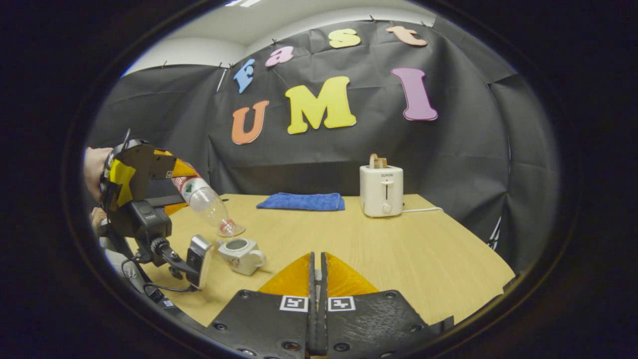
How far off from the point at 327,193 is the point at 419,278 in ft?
1.99

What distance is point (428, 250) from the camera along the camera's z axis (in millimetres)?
241

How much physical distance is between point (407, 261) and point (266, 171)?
791 millimetres

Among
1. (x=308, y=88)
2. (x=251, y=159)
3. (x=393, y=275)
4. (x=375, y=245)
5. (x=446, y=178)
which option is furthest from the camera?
(x=251, y=159)

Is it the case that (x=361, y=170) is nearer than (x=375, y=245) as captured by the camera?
No

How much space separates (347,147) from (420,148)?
1.035ft

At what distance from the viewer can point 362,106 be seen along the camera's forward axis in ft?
1.94

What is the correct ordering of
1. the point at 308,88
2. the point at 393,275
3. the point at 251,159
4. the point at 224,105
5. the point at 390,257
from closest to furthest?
the point at 393,275, the point at 390,257, the point at 308,88, the point at 251,159, the point at 224,105

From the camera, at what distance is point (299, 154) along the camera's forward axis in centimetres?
75.5

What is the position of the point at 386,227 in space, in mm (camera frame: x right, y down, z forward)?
(177, 133, 387)

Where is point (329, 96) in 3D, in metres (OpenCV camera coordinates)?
(0.041, -0.470, 0.644)

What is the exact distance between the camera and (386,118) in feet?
1.80

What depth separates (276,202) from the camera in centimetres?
63.1

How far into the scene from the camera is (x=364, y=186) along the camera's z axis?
488 millimetres

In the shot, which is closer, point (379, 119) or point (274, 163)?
point (379, 119)

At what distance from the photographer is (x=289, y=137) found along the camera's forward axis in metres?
0.77

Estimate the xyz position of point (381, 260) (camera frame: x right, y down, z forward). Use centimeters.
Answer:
(11.2, 16.2, 24.6)

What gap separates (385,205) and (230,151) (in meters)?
0.97

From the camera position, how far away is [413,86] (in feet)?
1.46

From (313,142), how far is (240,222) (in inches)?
19.91

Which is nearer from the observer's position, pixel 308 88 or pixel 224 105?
pixel 308 88

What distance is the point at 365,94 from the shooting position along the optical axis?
0.57 meters

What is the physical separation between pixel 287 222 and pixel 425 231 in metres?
0.40
